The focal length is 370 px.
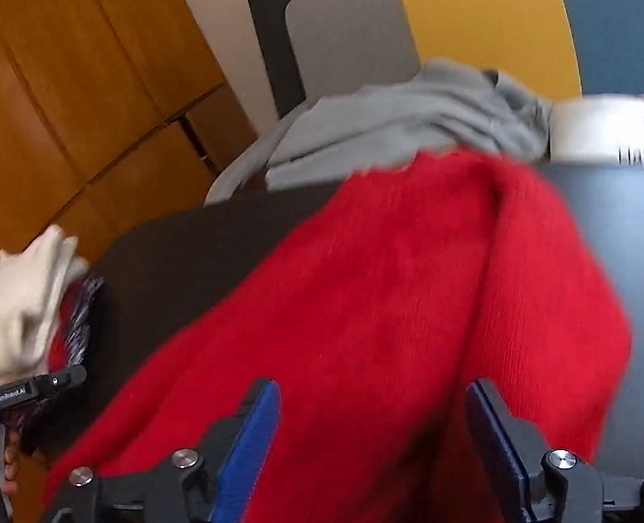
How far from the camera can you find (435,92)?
70.2cm

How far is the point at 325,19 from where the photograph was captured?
895mm

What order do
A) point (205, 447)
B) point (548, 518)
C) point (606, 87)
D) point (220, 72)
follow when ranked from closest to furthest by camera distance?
point (548, 518) < point (205, 447) < point (606, 87) < point (220, 72)

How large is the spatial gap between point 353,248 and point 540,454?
26.4 centimetres

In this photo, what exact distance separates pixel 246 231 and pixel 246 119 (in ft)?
3.97

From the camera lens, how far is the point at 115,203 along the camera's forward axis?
1088mm

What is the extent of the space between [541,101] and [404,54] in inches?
14.17

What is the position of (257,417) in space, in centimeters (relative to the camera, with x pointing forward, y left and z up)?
(9.9, 1.9, -4.4)

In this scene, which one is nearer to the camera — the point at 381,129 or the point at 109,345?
the point at 109,345

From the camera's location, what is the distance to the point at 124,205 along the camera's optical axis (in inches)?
43.82

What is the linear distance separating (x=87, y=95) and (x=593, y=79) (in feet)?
4.68

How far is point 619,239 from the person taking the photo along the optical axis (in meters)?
0.23

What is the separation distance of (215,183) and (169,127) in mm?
589

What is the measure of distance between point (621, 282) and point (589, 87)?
0.69 meters

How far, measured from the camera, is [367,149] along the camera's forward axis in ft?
2.32

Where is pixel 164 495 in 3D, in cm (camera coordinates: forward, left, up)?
(6.2, 3.5, -4.7)

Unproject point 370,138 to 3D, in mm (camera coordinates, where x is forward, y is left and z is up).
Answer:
(713, -92, 244)

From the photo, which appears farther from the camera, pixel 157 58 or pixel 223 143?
pixel 223 143

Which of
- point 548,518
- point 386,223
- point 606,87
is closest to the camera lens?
point 548,518

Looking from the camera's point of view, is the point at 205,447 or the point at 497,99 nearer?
the point at 205,447

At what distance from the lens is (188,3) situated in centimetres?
123.7

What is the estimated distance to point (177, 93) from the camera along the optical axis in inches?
49.84

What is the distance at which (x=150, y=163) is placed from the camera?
3.911ft
